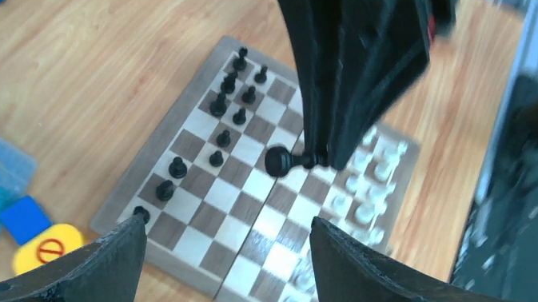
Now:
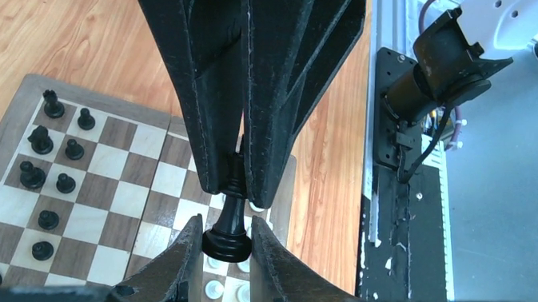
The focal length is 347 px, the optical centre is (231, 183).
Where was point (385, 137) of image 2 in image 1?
[509, 153]
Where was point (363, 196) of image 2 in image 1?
[474, 199]
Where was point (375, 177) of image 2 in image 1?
[490, 185]
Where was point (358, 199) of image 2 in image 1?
[469, 199]
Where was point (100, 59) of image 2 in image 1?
[273, 36]
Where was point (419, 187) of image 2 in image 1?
[535, 205]
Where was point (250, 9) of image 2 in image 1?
moved
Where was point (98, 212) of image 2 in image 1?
[258, 144]
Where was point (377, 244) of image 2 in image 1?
[480, 242]
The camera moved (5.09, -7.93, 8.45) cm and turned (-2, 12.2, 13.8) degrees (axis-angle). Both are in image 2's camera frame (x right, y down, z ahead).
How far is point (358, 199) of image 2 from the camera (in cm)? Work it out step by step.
Match in image 1: (469, 199)
Lens distortion: small
Without the rotation = (469, 199) rotated by (2, -12.2, -13.8) degrees = (370, 143)
Shift in y = 143 - 199 = -56 px
Pixels from centre = 143 - 183 = -40 px
Depth = (focal length × move down - pixels from centre × move ahead) / shift = (347 × (-7.93) - (-40) × 8.45) / (-56) = (-2751.71 - (-338)) / (-56) = -2413.71 / (-56) = 43.1 cm
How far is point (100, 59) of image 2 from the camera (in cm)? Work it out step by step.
Match in image 1: (273, 36)
Lens distortion: small
Without the rotation = (273, 36) rotated by (2, -12.2, -13.8) degrees = (161, 23)
Shift in x = 161 - 100 = 61 px
Pixels from centre = 161 - 231 = -70 px
Depth = (focal length × move right - pixels from centre × move ahead) / shift = (347 × 5.09 - (-70) × 8.45) / 61 = (1766.23 - (-591.5)) / 61 = 2357.73 / 61 = 38.7 cm
